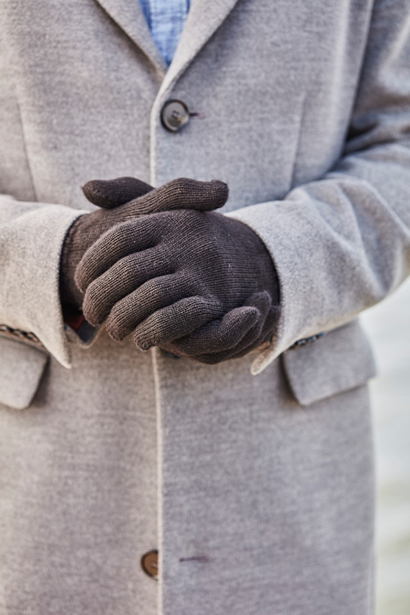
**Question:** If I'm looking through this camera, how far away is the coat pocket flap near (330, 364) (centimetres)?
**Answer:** Its depth is about 79.0 centimetres.

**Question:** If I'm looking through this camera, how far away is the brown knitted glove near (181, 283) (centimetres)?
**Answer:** Its depth is about 59.4 centimetres.

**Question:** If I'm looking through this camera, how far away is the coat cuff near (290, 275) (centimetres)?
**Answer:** Its depth is about 68.3 centimetres.

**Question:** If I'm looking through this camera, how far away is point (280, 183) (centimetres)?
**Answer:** Its depth is about 77.3 centimetres.

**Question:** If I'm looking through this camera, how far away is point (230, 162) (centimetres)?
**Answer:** Its depth is about 74.6 centimetres.

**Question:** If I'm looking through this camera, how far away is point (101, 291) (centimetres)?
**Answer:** Its depth is about 58.7 centimetres.

